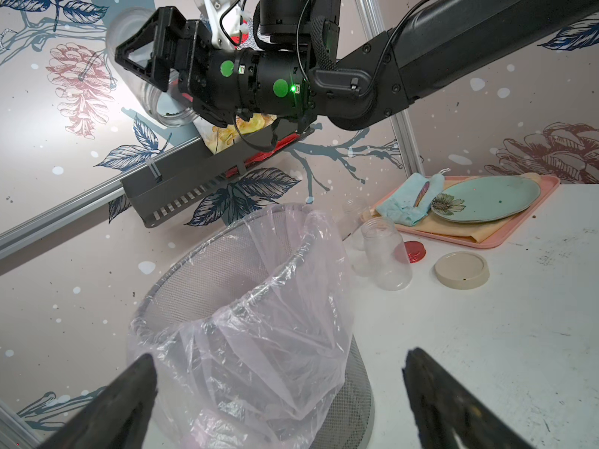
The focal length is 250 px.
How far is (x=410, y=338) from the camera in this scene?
17.06 inches

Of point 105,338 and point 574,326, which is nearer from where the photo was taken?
point 574,326

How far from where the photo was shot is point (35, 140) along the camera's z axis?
43.2 cm

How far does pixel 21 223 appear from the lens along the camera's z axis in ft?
1.348

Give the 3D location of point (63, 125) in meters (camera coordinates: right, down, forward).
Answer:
(-0.468, -0.183, 0.453)

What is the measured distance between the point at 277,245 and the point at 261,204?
1.049 ft

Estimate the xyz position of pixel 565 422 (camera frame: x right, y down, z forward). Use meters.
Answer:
(0.271, 0.191, 0.291)

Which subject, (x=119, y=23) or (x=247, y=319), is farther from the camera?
(x=119, y=23)

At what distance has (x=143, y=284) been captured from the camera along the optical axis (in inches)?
21.89

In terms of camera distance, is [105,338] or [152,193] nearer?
[152,193]

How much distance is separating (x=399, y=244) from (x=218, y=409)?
16.63 inches

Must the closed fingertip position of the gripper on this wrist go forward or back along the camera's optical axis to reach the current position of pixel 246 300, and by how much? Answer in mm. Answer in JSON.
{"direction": "forward", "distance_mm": 98}

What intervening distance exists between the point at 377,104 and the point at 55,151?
1.945ft

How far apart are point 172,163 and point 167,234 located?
16.3 cm

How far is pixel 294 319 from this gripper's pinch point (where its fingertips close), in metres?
0.116

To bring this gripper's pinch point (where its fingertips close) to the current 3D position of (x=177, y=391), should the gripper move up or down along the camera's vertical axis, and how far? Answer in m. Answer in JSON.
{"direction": "down", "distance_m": 0.070}

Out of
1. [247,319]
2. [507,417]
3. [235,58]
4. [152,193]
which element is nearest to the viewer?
[247,319]

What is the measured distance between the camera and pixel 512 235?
0.534 meters

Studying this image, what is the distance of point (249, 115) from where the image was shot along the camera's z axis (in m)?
0.274

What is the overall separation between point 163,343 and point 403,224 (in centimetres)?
64.3

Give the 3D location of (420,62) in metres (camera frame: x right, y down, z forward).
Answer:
(0.091, -0.115, 0.198)

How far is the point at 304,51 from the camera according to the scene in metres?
0.234

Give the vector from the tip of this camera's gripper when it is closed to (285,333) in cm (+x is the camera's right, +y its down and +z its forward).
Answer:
(-0.3, 3.3, 10.6)

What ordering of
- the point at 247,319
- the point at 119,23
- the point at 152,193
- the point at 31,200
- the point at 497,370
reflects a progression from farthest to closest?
1. the point at 119,23
2. the point at 31,200
3. the point at 152,193
4. the point at 497,370
5. the point at 247,319

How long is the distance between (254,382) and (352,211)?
2.304ft

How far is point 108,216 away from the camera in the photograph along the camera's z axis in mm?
505

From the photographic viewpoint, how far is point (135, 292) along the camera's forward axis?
54.8cm
